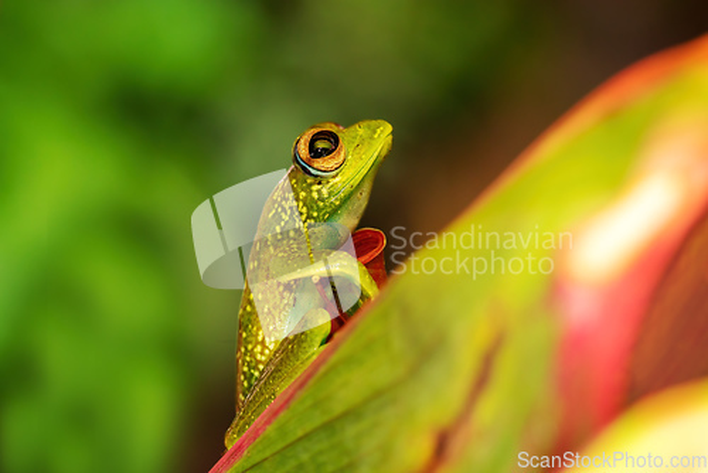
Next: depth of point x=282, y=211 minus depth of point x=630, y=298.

about 5 centimeters

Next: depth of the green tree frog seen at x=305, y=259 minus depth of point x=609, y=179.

about 4 centimeters

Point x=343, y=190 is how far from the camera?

about 9 centimeters

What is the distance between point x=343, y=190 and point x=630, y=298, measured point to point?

about 5 centimeters

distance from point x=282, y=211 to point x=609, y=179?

about 5 centimeters

